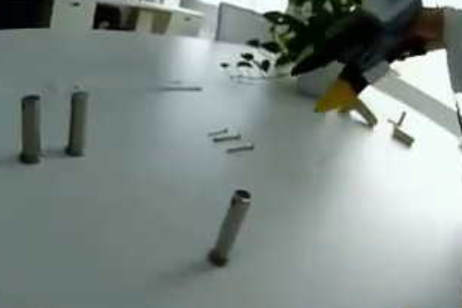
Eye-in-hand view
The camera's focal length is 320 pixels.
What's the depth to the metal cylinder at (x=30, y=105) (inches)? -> 9.8
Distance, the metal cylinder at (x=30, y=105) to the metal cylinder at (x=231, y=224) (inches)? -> 8.2
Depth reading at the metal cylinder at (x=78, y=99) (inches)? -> 11.0
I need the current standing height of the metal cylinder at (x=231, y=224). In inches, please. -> 2.4
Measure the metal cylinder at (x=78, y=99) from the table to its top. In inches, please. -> 2.5
